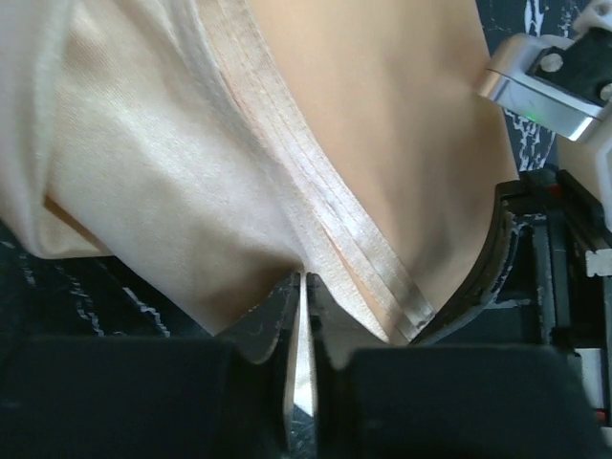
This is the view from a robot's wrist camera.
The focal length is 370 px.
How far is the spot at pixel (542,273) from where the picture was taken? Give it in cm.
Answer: 13 centimeters
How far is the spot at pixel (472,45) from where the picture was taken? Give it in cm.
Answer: 17 centimeters
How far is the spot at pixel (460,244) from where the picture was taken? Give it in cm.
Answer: 21 centimeters
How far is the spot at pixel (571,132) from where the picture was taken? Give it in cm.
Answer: 12 centimeters
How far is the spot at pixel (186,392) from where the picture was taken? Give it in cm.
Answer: 3 centimeters
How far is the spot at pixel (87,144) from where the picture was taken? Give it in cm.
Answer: 10 centimeters
